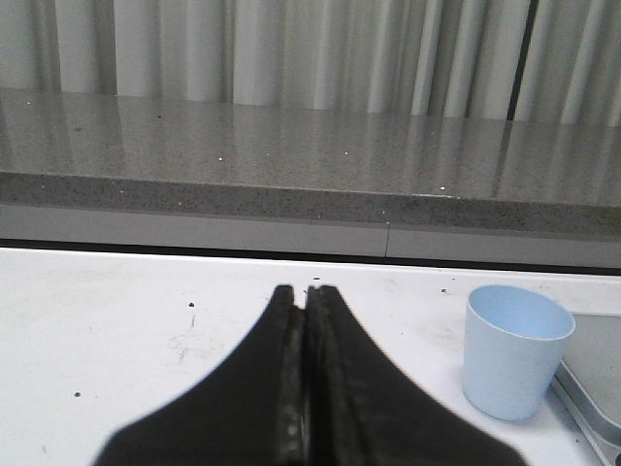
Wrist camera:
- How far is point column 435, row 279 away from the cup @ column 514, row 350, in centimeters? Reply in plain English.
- My estimate is 23.8 cm.
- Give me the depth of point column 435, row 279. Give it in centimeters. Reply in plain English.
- 57.4 cm.
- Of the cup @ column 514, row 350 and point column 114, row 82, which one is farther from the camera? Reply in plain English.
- The farther one is point column 114, row 82.
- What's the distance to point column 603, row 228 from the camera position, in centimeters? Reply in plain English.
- Depth: 58.3 cm.
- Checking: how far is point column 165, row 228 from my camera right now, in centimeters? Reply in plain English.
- The depth is 58.7 cm.
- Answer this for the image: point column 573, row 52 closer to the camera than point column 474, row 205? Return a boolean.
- false
